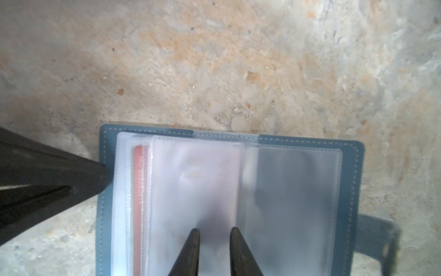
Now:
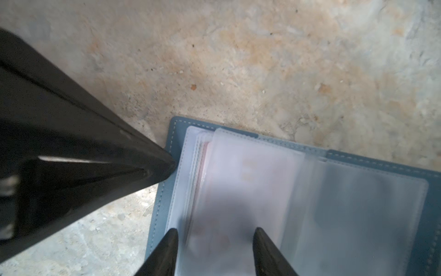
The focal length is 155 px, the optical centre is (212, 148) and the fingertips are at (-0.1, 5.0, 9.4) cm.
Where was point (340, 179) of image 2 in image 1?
[273, 161]
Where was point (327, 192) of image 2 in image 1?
[265, 175]
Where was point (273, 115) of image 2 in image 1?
[207, 109]
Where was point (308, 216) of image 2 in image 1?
[251, 201]
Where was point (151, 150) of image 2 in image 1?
[65, 165]
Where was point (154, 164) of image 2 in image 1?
[76, 179]
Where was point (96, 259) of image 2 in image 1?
out of view
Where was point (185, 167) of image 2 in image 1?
[122, 175]
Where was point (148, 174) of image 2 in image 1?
[74, 191]
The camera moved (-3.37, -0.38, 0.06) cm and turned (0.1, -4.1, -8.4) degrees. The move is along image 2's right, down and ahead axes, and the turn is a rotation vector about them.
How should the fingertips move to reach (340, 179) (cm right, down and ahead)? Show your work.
Match in image 1: (273, 161)
Lens distortion: small
Without the rotation = (273, 161) rotated by (-0.1, 4.1, 8.4) degrees = (283, 172)
Disparity in x = 283 - 340 = -57 px
Pixels from centre = 283 - 212 = 71 px
Depth = (focal length * move right - pixels from centre * move ahead) / disparity = (155 * (-3.37) - 71 * 0.06) / (-57) = (-522.35 - 4.26) / (-57) = -526.61 / (-57) = 9.2 cm
Right of the camera = (x - centre x) * depth / focal length = (340 - 212) * 9.2 / 155 = 7.6 cm
Down from the camera = (y - centre y) * depth / focal length = (179 - 148) * 9.2 / 155 = 1.8 cm
Offset = (right, down, depth) - fingertips = (7.6, 1.8, 9.2) - (-0.1, 5.0, 9.4) = (7.7, -3.2, -0.2) cm
Is that point where the fingertips would close? no
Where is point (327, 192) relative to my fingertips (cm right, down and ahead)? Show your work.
Match in image 1: (265, 175)
Lens distortion: small
Without the rotation = (265, 175) rotated by (-0.1, 4.1, 8.4) degrees = (273, 184)
Disparity in x = 273 - 327 = -54 px
Pixels from centre = 273 - 212 = 61 px
Depth = (focal length * move right - pixels from centre * move ahead) / disparity = (155 * (-3.37) - 61 * 0.06) / (-54) = (-522.35 - 3.66) / (-54) = -526.01 / (-54) = 9.7 cm
Right of the camera ≈ 7.2 cm
Down from the camera ≈ 2.6 cm
Offset = (right, down, depth) - fingertips = (7.2, 2.6, 9.7) - (-0.1, 5.0, 9.4) = (7.3, -2.4, 0.3) cm
Is that point where the fingertips would close? no
